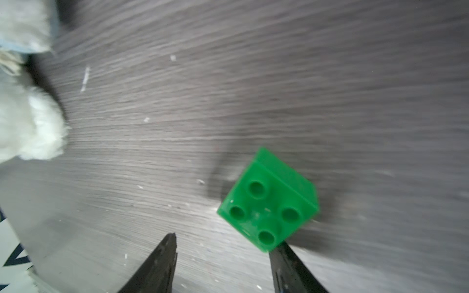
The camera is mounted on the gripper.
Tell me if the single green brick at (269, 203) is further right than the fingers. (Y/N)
Y
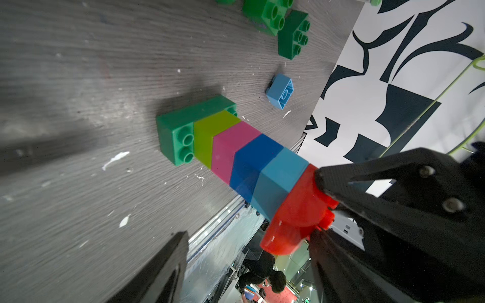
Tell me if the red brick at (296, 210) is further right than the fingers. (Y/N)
Y
